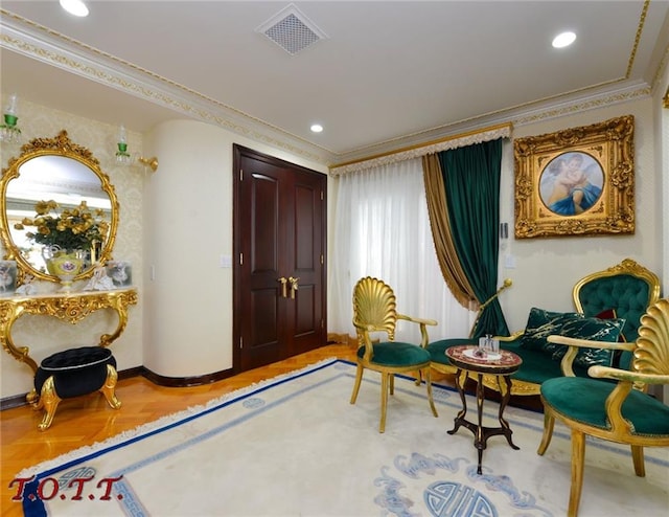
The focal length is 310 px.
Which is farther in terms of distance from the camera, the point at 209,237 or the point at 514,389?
the point at 209,237

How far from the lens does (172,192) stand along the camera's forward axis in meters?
3.15

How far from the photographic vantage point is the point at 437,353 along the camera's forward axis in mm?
2809

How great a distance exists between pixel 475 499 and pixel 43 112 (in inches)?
171

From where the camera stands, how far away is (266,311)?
3814 mm

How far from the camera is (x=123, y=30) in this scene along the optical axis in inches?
82.2

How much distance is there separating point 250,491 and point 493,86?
3490mm

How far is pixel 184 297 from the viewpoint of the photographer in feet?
10.4

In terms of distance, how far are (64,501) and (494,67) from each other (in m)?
3.91

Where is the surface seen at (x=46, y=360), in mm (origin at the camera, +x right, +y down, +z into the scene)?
(-2274, 805, 2480)

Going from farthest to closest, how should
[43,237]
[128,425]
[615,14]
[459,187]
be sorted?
[459,187], [43,237], [128,425], [615,14]

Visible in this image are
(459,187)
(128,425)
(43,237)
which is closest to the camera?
(128,425)

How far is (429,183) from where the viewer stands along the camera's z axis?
151 inches

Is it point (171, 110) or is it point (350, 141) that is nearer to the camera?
point (171, 110)

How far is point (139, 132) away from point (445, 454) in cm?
408

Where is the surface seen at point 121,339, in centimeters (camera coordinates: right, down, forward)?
(-223, 85, 329)

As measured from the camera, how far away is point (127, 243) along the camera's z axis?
3.33 metres

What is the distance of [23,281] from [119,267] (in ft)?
2.32

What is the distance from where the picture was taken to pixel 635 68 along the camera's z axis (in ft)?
8.17

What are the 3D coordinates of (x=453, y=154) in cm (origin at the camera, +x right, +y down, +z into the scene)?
(138, -121, 364)

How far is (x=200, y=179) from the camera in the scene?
3.23m

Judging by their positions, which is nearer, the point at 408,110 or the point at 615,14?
the point at 615,14

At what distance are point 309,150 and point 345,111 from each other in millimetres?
1162
